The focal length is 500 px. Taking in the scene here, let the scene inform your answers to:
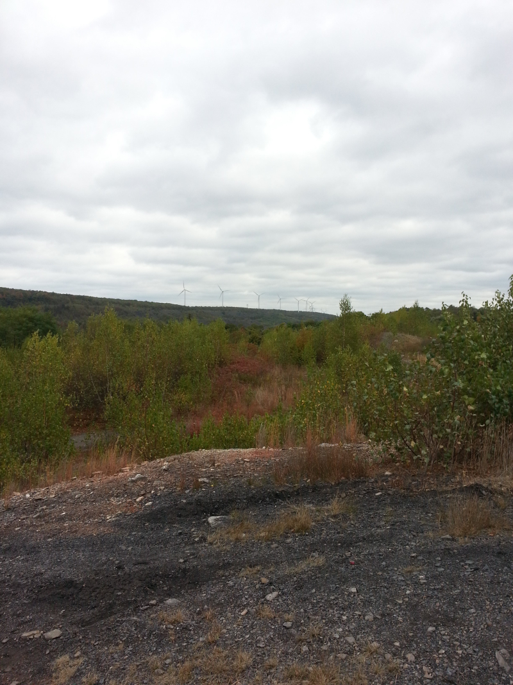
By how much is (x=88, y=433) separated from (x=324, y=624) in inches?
524

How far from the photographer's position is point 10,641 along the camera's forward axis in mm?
3137

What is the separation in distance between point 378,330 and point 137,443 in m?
24.2

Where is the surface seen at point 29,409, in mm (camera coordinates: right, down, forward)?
(-4859, 1443, 10797)

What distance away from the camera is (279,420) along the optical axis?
30.8 ft

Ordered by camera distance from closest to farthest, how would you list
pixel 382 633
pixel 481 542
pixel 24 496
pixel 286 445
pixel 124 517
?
pixel 382 633
pixel 481 542
pixel 124 517
pixel 24 496
pixel 286 445

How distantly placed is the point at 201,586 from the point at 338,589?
97 centimetres

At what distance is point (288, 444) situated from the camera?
314 inches

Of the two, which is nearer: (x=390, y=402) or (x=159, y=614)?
(x=159, y=614)

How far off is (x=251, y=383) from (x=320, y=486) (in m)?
18.9

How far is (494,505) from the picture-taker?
4.63 metres

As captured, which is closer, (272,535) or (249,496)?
(272,535)

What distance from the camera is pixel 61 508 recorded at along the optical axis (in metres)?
5.72

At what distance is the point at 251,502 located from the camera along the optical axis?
5309 mm

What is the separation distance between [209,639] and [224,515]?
206 cm

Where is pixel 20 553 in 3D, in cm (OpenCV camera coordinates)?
(-211, 189, 452)

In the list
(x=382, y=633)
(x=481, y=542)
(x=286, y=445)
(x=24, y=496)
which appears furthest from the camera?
(x=286, y=445)

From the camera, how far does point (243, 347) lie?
30203 mm

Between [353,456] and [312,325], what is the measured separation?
34.2 metres

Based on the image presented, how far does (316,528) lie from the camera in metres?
4.46

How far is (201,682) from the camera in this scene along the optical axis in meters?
2.60

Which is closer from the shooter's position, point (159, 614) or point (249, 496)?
point (159, 614)

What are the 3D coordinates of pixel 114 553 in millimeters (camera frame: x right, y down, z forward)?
(-1219, 1806, 4324)
